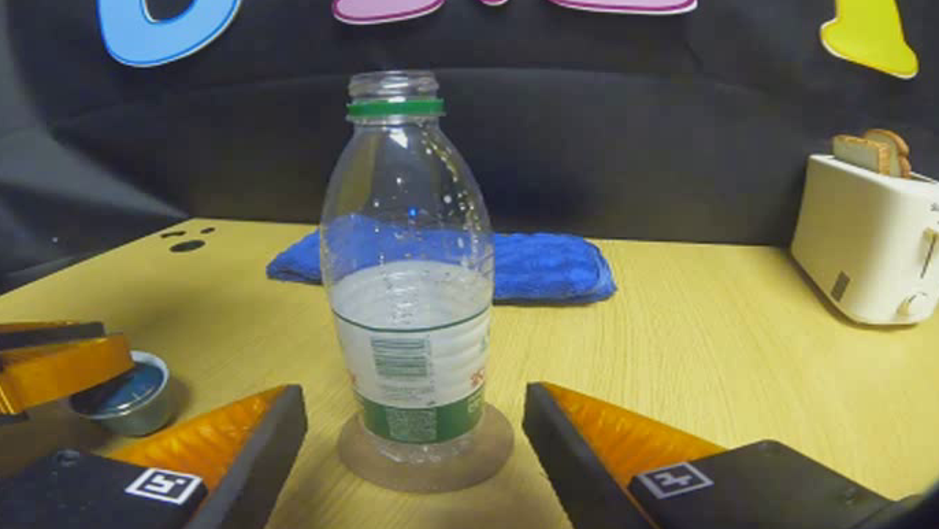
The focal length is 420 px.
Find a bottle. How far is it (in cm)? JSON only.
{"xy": [404, 244], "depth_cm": 13.2}
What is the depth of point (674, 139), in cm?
38.9
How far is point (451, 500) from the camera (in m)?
0.163
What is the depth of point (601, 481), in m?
0.077
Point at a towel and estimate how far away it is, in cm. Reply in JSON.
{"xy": [550, 269], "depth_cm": 36.9}
